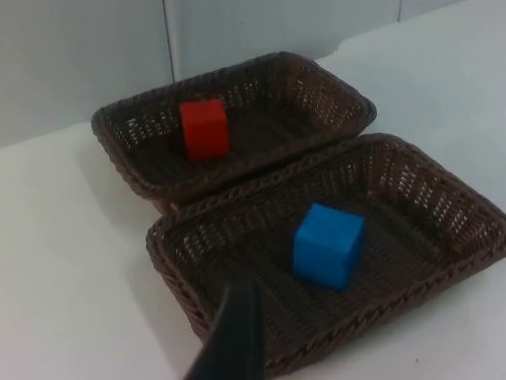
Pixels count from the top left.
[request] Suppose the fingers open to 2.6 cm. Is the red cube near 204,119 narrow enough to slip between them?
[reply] No.
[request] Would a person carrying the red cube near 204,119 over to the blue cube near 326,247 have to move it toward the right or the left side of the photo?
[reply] Right.
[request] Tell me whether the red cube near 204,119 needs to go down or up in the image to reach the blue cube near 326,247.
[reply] Down.
